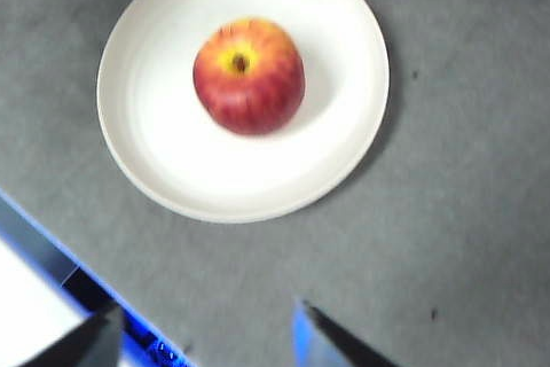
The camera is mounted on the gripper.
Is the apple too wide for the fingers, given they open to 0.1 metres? No.
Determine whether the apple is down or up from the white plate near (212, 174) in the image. Up.
